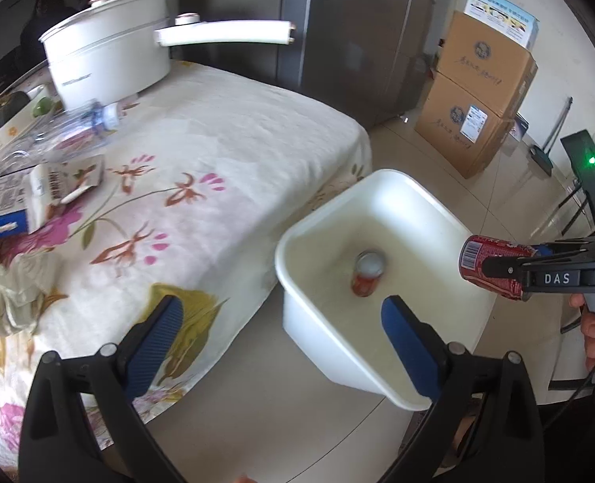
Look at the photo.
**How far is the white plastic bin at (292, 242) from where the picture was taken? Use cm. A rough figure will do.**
That's 23cm.

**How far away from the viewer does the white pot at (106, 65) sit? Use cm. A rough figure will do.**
Its depth is about 18cm.

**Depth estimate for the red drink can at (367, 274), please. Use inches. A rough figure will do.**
The camera is 14in from the red drink can at (367, 274).

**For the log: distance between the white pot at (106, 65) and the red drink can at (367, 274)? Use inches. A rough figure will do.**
20in

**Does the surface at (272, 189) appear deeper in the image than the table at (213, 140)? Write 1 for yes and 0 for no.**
0

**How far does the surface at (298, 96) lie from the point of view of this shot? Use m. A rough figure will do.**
It's roughly 0.28m from the lens.

